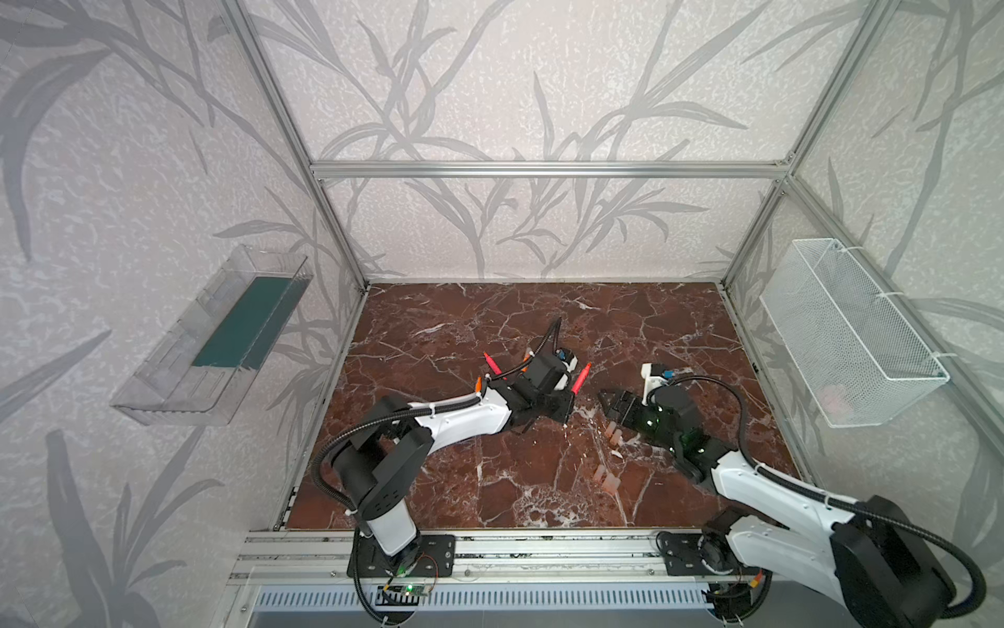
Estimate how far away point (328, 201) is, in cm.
102.6
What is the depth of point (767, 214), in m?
1.05
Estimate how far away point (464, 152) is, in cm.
95.4
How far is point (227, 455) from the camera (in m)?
0.73
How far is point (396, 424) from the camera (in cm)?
51.3
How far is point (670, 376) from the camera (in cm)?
77.3
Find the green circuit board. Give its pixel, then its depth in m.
(394, 590), 0.720 m
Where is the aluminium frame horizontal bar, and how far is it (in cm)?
(318, 169), 95.4 cm
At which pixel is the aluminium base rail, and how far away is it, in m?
(442, 570), 0.732 m
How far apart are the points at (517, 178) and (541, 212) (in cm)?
12.2
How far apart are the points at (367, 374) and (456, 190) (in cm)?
54.6
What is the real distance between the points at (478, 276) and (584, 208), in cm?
41.0
